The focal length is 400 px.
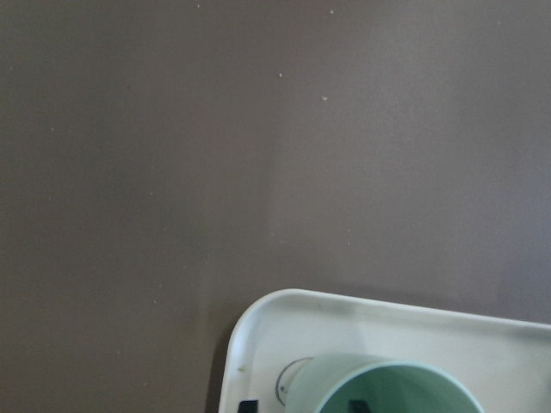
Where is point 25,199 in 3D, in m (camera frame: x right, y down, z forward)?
(-0.137, -0.005, 0.218)

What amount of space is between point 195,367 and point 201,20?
208 millimetres

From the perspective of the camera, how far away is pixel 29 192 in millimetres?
219

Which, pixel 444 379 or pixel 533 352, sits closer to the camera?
pixel 444 379

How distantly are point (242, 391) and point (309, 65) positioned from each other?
0.20m

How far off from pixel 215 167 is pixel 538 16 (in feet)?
0.87

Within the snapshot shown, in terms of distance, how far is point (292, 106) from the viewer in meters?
0.25

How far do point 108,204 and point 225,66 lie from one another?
0.360 feet

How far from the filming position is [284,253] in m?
0.23

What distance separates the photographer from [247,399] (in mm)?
215

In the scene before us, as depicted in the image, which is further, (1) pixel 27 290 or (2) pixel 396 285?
(2) pixel 396 285

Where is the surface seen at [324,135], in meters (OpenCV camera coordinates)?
(0.030, -0.046, 0.252)

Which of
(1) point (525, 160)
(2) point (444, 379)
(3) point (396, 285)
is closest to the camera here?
(2) point (444, 379)

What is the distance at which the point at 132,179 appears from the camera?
9.00 inches

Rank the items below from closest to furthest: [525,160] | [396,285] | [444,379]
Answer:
[444,379] → [396,285] → [525,160]

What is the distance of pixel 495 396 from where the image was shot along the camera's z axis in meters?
0.24

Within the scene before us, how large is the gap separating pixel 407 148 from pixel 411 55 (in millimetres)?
67

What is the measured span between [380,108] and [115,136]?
0.17 m

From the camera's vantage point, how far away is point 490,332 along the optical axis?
0.794 ft

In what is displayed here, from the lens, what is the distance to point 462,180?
0.855ft

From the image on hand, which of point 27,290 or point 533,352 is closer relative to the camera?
point 27,290

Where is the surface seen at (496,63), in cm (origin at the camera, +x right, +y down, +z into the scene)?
(15.5, -10.3, 28.1)

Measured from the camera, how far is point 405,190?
25.3cm
